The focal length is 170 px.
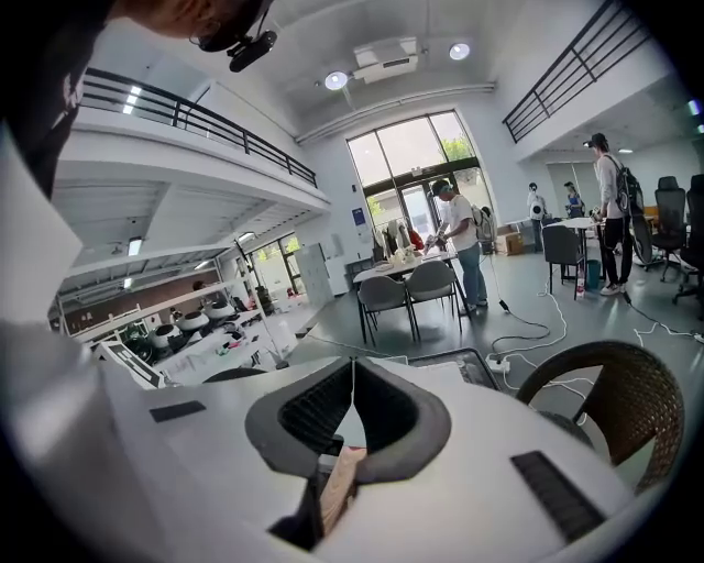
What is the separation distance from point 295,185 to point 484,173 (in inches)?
187.87

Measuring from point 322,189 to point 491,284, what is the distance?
15.545ft

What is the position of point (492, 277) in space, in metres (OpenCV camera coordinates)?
(2.333, 0.030, 2.356)

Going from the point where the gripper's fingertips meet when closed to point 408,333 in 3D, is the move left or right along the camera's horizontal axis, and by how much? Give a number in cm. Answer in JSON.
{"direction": "right", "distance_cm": 61.6}

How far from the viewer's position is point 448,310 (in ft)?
6.418

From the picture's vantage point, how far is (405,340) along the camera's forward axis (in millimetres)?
1673

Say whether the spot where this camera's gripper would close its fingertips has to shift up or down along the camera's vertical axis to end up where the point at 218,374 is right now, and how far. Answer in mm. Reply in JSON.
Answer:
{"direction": "down", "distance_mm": 497}

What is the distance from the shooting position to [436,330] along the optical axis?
1.648 metres

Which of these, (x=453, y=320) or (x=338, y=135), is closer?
(x=453, y=320)

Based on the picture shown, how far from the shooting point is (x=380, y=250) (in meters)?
4.439

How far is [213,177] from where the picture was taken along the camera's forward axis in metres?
1.405

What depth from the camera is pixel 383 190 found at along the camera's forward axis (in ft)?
14.231

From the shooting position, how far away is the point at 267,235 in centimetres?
526.0

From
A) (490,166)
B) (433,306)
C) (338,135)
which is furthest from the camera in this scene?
(338,135)

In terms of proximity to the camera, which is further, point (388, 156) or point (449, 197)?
point (388, 156)

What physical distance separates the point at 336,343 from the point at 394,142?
17.364ft

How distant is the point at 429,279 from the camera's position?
1409 mm

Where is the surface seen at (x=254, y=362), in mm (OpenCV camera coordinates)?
(-1532, 1326, 2158)

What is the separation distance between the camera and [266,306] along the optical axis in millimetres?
5461

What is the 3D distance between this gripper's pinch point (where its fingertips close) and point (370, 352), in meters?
1.699

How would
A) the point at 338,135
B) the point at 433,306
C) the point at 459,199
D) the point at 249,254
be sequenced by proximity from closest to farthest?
the point at 459,199, the point at 433,306, the point at 338,135, the point at 249,254

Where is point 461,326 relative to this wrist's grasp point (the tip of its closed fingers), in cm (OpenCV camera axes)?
(109.9, 46.1, 139.0)

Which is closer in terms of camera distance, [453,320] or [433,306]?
[453,320]

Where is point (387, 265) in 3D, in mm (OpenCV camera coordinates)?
(429, -135, 2129)

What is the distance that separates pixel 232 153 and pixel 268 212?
221.9 centimetres

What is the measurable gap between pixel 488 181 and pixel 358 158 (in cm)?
370.7

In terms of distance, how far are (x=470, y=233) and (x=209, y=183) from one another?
10.004 feet
